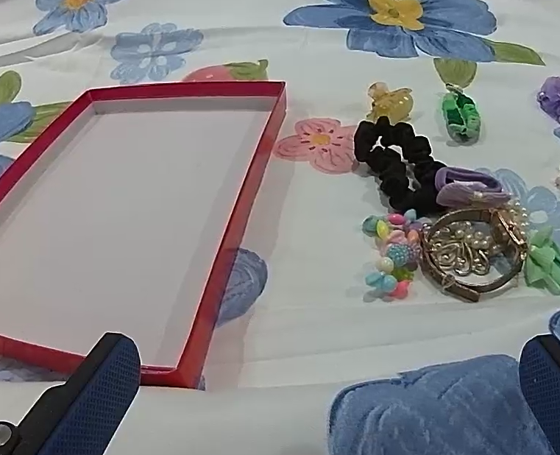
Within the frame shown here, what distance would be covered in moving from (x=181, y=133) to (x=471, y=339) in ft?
0.946

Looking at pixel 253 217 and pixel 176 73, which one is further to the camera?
pixel 176 73

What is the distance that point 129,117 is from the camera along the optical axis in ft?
1.353

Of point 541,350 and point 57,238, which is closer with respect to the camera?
point 541,350

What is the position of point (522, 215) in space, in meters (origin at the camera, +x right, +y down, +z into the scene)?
(0.164, -0.007, 0.278)

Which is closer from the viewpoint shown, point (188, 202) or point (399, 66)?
point (188, 202)

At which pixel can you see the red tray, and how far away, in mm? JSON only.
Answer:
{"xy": [118, 215], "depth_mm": 315}

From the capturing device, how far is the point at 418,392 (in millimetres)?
171

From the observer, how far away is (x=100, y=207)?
0.322 metres

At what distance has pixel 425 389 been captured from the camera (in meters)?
0.172

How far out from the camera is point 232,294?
25.2cm

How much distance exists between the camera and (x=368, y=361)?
211 mm

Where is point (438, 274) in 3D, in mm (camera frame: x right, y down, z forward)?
(91, 28, 251)

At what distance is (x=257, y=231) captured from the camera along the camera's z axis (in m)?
0.291

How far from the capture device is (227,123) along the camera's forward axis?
1.290ft

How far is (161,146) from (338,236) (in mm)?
180

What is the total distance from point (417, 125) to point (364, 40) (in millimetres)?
172

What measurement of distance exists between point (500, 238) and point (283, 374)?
0.531 feet
